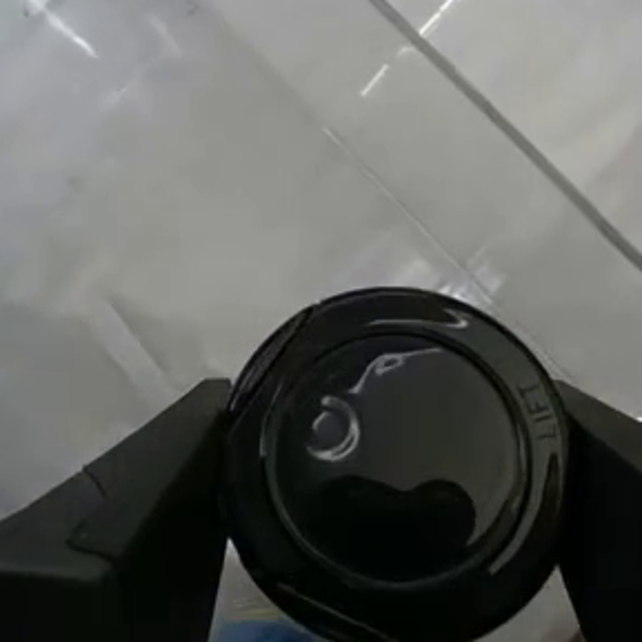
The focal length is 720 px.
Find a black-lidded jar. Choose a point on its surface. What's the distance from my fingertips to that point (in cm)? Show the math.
Where the fingertips would meet: at (386, 410), depth: about 11.0 cm
Black-lidded jar: at (392, 465), depth: about 8.4 cm
Forward = object depth - fingertip depth = 8.4 - 11.0 = -2.6 cm
Right of the fingertips: about -0.2 cm
Down from the fingertips: about 0.2 cm
Total distance = sqrt(forward^2 + right^2 + down^2) = sqrt((-2.6)^2 + (-0.2)^2 + 0.2^2) = 2.6 cm
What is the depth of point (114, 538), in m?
0.062
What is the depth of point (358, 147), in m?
0.219
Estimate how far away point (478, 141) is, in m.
0.217
